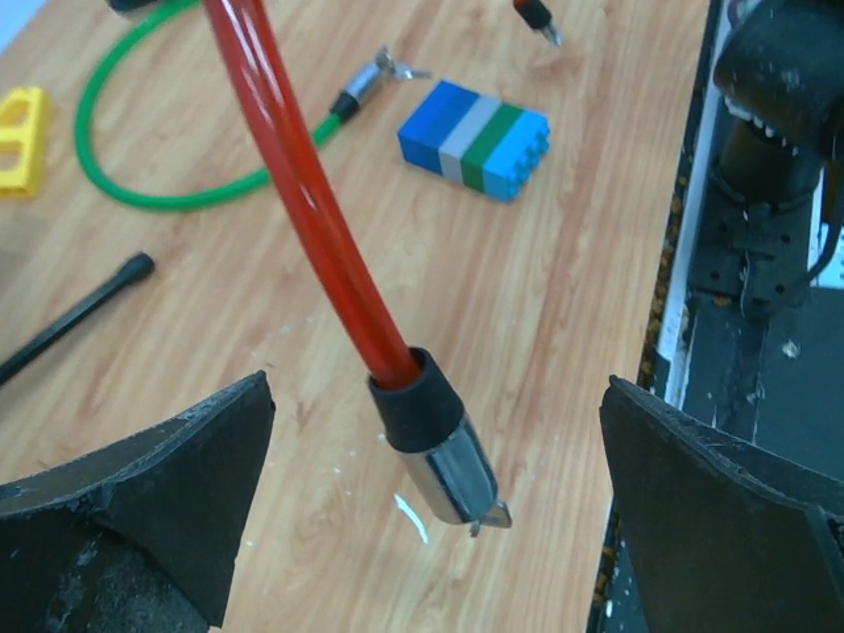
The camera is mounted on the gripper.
### What lateral offset do the fingertips have to make up to be aligned with the blue block at 425,131? Report lengths in centimetres. Return JSON. Use signs: + is left.
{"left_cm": 1.2}

### How far must you still advance to be level with the blue block at 425,131? Report lengths in centimetres. Return JSON.
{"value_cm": 31.0}

